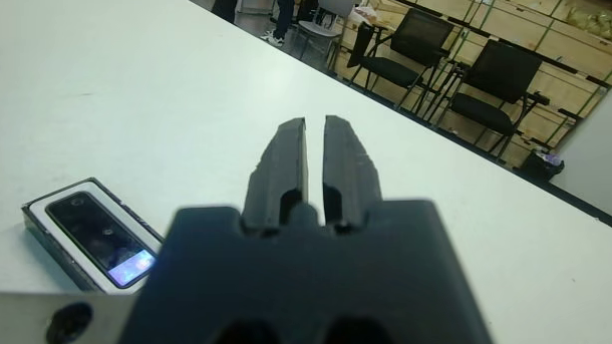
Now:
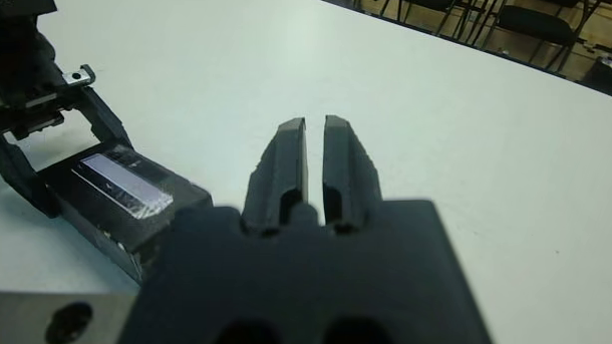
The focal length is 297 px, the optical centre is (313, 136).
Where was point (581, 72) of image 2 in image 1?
[518, 160]
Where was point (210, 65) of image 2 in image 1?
[195, 106]
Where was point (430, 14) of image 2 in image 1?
[394, 88]
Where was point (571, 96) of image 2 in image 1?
[506, 184]
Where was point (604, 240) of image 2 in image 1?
[527, 315]
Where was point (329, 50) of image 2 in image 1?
[307, 110]
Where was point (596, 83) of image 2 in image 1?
[531, 172]
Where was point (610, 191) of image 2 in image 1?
[534, 272]
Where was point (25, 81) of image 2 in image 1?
moved
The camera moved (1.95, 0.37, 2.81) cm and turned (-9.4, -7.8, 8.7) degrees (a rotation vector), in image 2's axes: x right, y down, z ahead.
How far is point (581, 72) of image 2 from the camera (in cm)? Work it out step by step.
Match in image 1: (518, 160)
Lens distortion: small
Corrected for the turn = (518, 160) rotated by (9.4, 7.8, -8.7) degrees = (584, 73)
Parallax in x = 584 - 581 = 3 px, too small to triangulate
Depth by eye ≈ 201.4 cm
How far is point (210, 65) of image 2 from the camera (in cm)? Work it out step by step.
Match in image 1: (195, 106)
Lens distortion: small
Corrected for the turn = (195, 106) rotated by (9.4, 7.8, -8.7) degrees = (231, 73)
Parallax in x = 231 - 210 = 21 px
Pixels from centre = 231 - 313 = -82 px
Depth = (focal length · move right - pixels from centre · move ahead) / parallax = (297 · 1.95 - (-82) · 2.81) / 21 = (579.15 - (-230.42)) / 21 = 809.57 / 21 = 38.6 cm
